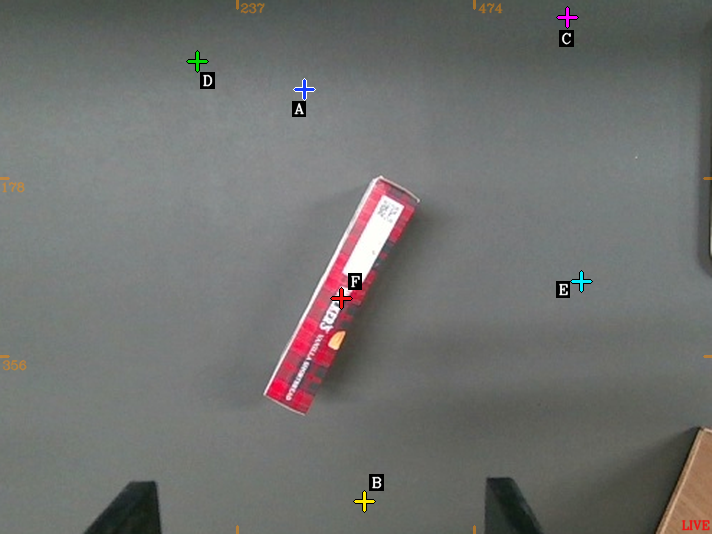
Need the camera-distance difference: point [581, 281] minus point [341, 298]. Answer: Roughly 7.6 cm.
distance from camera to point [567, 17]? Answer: 53.1 cm.
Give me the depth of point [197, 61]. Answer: Depth: 53.3 cm.
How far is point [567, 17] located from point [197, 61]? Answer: That's roughly 34.6 cm.
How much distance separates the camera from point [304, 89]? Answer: Depth: 53.5 cm.
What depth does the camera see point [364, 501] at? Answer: It's 57.2 cm away.
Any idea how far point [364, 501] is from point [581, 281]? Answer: Close to 31.8 cm.
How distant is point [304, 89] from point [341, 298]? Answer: I'd say 20.5 cm.
